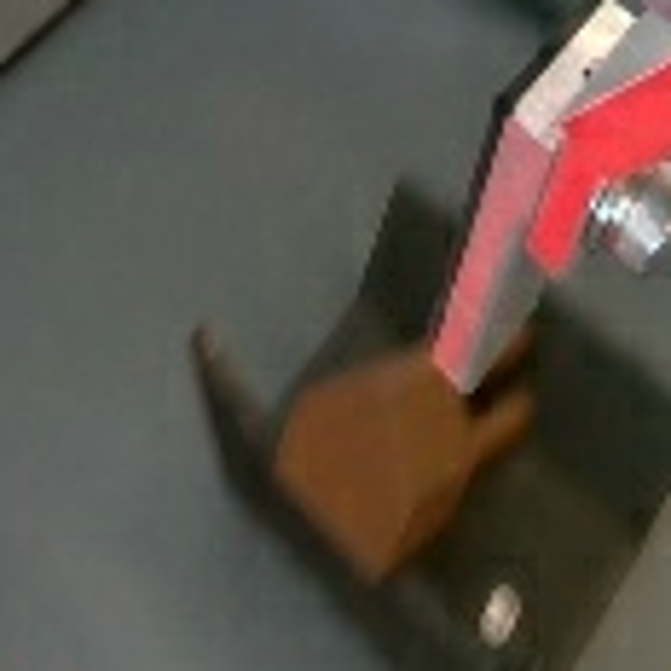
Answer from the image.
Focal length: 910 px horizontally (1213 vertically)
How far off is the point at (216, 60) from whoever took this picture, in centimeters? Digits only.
43.2
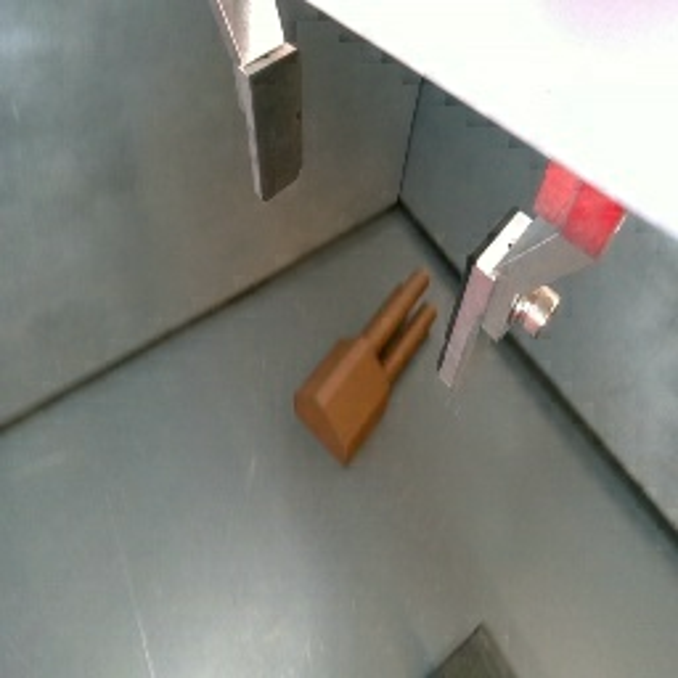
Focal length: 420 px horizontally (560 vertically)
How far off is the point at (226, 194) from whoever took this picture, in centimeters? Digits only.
27.8
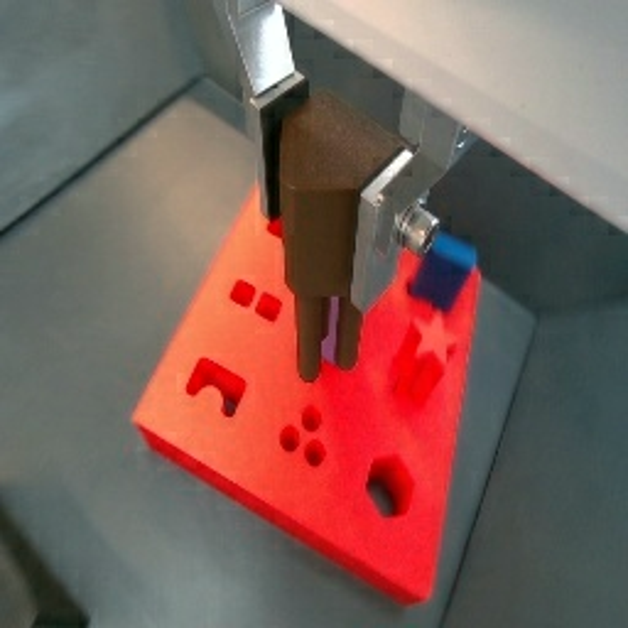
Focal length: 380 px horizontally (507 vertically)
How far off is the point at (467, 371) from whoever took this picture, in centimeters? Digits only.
37.9
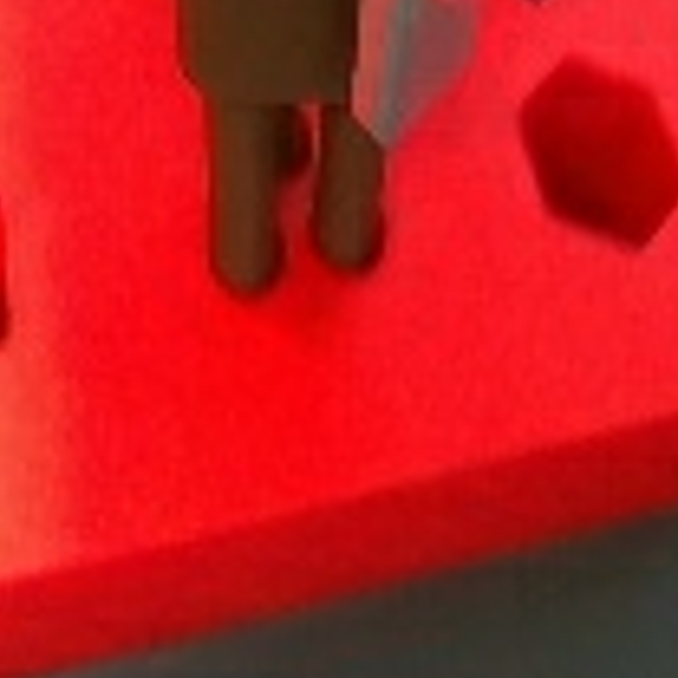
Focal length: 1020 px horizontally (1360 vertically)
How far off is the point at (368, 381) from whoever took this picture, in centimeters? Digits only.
18.6
